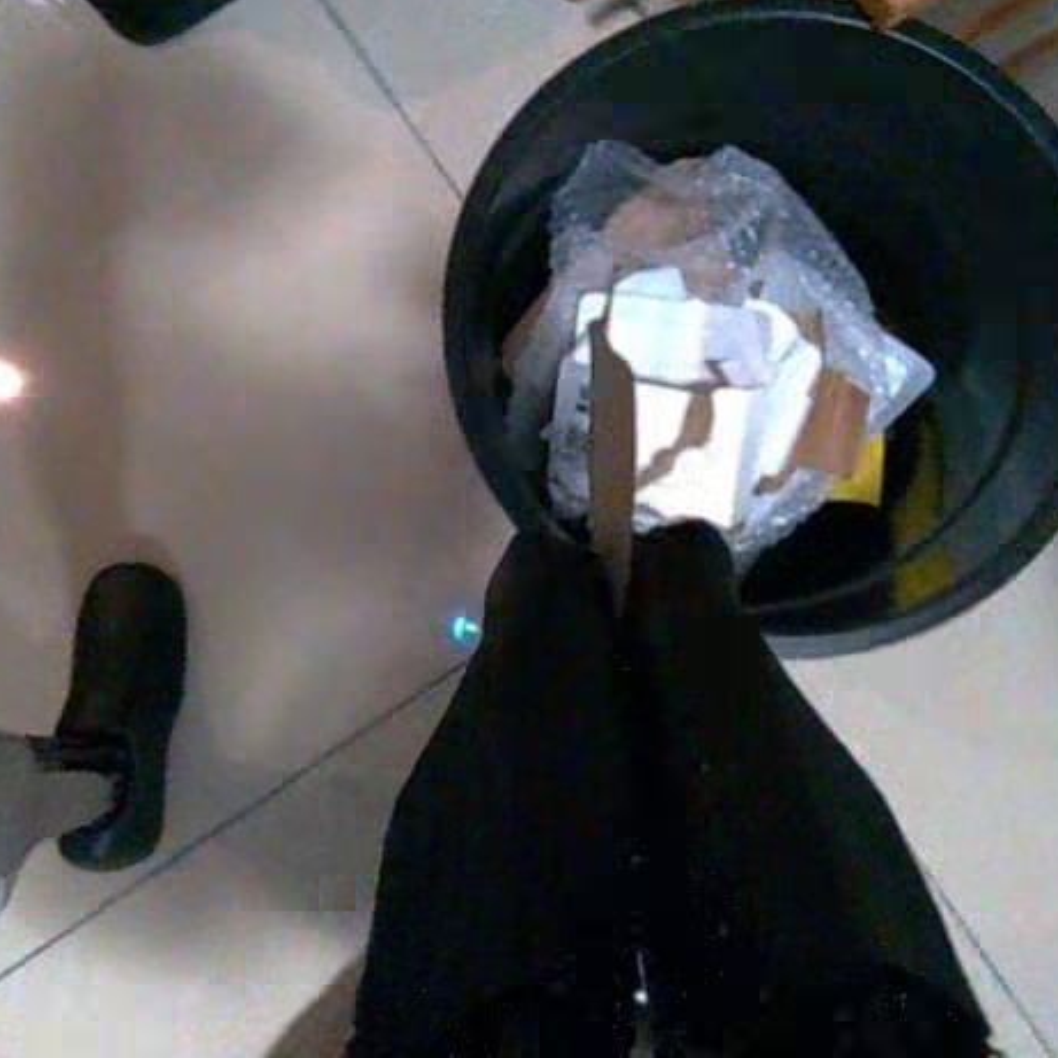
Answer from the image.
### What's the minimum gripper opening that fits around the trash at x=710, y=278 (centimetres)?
17.3 cm, roughly.

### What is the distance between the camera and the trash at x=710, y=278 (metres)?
Around 0.424 m.

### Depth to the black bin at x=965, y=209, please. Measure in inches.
16.2 in, roughly.

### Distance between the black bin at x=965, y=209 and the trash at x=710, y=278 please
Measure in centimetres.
About 11.6 cm.

